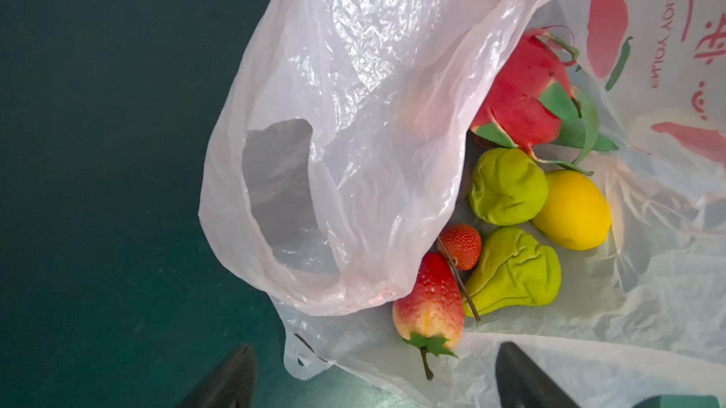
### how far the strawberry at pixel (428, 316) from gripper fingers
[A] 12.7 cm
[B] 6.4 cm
A

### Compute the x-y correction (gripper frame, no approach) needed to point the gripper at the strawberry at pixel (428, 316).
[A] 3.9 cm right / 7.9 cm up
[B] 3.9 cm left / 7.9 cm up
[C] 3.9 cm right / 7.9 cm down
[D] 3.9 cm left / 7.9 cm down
C

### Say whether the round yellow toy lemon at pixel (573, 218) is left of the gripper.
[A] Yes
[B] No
B

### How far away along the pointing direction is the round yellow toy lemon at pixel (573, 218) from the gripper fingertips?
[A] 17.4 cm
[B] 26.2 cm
A

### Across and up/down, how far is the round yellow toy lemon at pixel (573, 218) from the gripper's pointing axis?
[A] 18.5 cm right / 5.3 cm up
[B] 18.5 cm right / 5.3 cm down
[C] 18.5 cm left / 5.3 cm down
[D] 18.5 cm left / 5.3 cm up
B

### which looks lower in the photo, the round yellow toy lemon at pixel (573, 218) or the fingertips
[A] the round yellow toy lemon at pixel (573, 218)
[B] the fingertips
B

